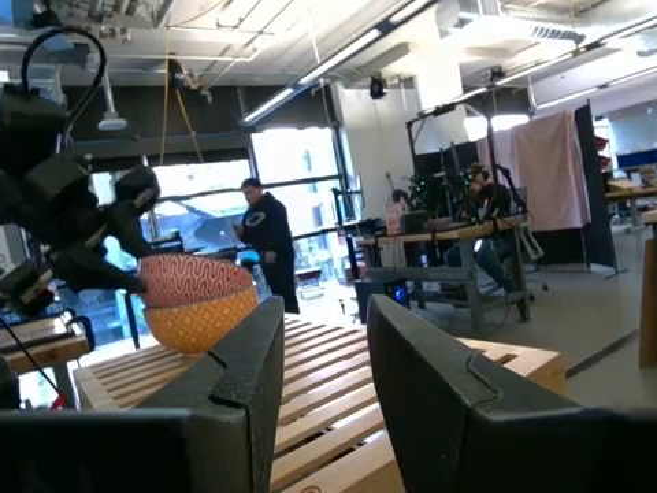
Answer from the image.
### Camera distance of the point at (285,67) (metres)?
Around 4.64 m.

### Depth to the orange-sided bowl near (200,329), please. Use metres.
Around 0.42 m.

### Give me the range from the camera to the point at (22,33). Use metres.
Around 3.03 m.

